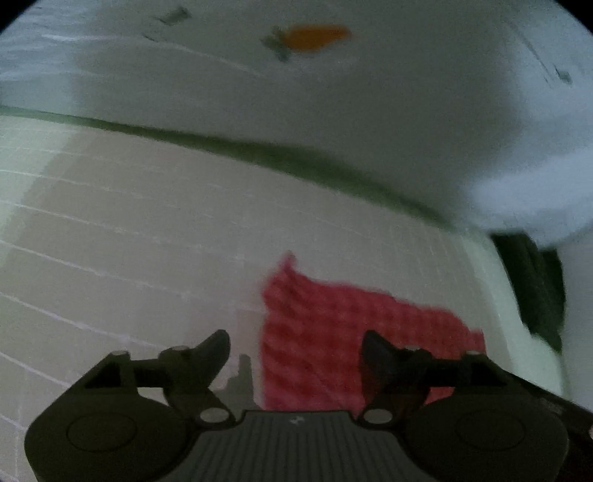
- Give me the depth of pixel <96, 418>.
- about 46 mm
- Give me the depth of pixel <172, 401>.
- about 63 mm
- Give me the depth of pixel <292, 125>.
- about 271 mm
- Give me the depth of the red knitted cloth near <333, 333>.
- about 225 mm
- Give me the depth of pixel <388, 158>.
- about 318 mm
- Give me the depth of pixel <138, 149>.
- about 272 mm
